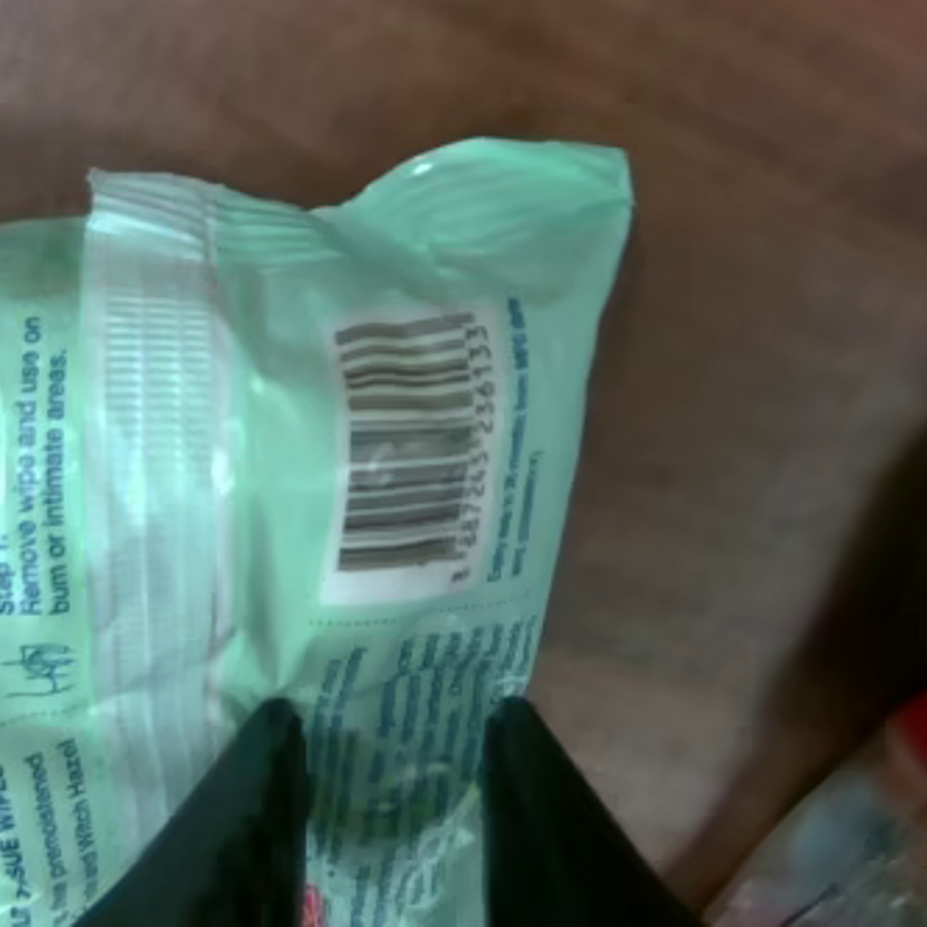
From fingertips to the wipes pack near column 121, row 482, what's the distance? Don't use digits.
Four centimetres.

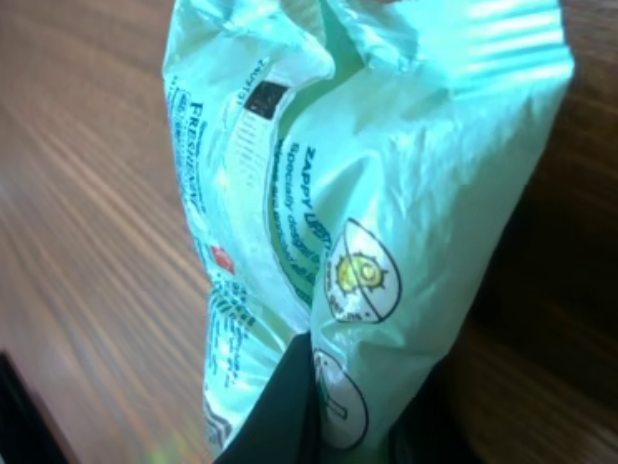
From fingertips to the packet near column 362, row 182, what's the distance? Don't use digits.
Five centimetres.

